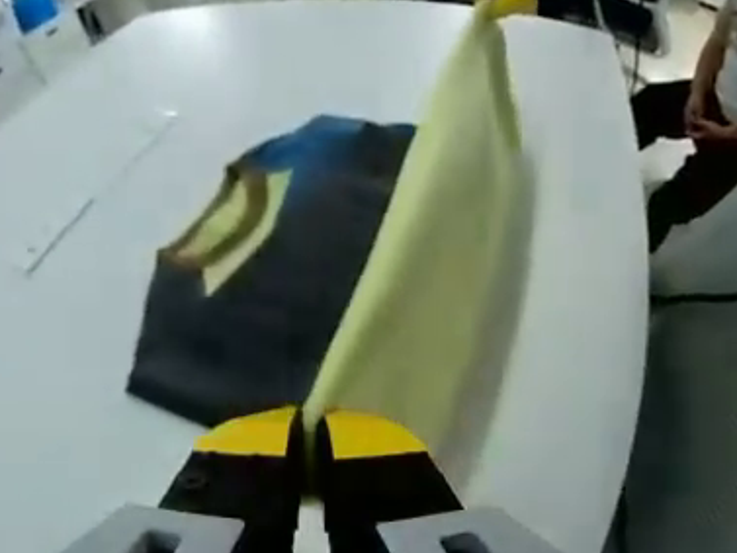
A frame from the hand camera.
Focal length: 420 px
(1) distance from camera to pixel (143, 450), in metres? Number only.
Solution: 0.25
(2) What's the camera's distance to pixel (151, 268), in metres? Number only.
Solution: 0.34
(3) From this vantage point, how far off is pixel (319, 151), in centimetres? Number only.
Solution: 40
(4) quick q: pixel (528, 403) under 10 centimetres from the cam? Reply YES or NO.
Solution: NO
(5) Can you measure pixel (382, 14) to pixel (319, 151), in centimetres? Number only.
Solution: 39
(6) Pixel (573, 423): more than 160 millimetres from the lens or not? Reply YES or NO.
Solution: YES
